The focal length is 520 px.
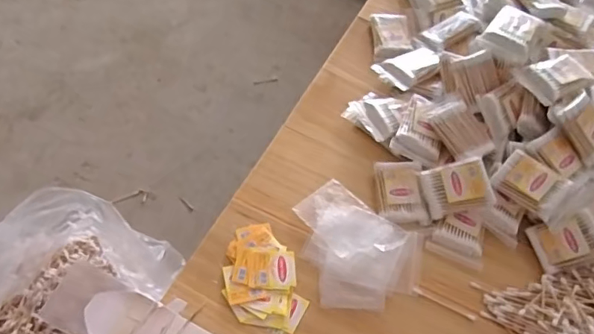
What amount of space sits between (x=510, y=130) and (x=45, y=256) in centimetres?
73.0

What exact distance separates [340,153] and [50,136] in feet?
2.797

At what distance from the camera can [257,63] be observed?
134.4cm

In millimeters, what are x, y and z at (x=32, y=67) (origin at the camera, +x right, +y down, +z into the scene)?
(-689, -259, 1344)

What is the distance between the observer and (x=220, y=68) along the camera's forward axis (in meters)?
1.323

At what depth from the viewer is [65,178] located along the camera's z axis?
3.596 ft

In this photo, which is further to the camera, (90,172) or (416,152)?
(90,172)

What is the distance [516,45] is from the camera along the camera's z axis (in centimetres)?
62.6

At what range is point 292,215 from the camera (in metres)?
0.565

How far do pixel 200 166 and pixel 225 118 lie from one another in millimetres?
152

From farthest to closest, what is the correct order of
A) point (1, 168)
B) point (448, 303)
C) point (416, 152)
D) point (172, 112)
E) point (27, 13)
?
point (27, 13), point (172, 112), point (1, 168), point (416, 152), point (448, 303)

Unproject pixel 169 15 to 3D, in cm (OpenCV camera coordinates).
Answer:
(-35.0, -41.5, 141.0)

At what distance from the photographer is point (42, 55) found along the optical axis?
4.474 ft

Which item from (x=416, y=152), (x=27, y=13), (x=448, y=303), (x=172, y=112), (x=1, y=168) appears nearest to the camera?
(x=448, y=303)

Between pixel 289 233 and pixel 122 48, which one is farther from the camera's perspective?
pixel 122 48

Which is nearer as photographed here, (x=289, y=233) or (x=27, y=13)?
(x=289, y=233)

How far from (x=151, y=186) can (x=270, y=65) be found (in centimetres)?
45.4

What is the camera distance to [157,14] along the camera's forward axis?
141.7 cm

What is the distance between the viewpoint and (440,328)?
51.7cm

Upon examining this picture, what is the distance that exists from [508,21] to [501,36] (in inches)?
0.97

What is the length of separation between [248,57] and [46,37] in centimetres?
54.3

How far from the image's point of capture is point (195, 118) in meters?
1.222

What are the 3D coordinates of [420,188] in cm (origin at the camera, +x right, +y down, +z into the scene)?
(13.8, 2.5, 57.8)
